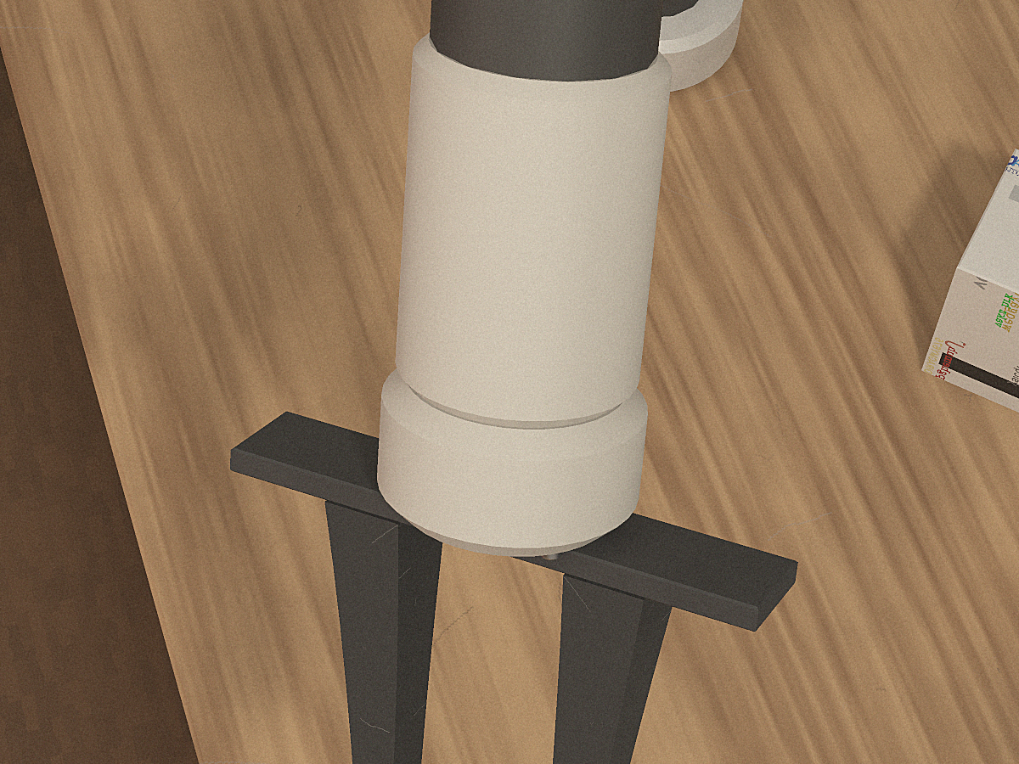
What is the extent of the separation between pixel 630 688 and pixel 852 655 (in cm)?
38.6

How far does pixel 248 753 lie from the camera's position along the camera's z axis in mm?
850

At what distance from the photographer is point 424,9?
40.36 inches

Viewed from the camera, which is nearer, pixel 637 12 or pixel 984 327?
pixel 637 12

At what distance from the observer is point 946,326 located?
0.904 meters

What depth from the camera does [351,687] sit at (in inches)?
21.14

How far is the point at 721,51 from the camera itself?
3.267 feet

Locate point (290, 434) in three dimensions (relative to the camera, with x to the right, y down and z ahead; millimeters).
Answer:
(-50, 12, 531)

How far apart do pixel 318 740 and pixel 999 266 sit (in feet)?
1.015

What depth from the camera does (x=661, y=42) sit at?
97.5cm

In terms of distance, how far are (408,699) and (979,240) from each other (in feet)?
1.352

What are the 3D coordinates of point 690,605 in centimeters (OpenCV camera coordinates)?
(3.8, 4.7, 48.2)

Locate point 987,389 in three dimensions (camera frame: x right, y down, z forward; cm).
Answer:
(19.0, 0.3, 92.5)

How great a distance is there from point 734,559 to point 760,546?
1.337 ft

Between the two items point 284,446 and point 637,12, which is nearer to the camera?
point 637,12

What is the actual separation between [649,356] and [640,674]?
43.7 cm

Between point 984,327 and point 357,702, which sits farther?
point 984,327

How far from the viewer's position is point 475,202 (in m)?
0.454

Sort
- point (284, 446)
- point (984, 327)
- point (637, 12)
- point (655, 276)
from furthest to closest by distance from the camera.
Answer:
point (655, 276) > point (984, 327) > point (284, 446) > point (637, 12)

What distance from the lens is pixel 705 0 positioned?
38.83 inches

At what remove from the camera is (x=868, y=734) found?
85.9cm

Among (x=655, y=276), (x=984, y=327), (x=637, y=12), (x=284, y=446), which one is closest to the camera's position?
(x=637, y=12)
